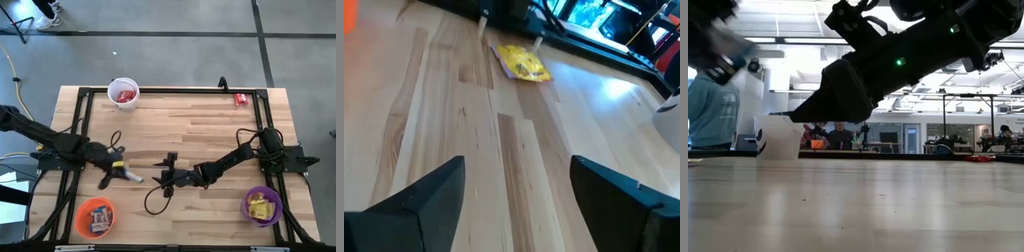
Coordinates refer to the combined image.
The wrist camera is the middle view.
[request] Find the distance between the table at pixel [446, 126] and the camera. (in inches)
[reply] 8.2 in
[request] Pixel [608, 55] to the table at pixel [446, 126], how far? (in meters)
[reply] 0.417 m
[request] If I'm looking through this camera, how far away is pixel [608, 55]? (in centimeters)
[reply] 49.3 cm
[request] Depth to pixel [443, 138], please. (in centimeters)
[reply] 19.8 cm
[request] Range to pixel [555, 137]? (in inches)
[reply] 10.4 in
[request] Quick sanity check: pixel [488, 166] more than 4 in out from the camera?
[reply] yep
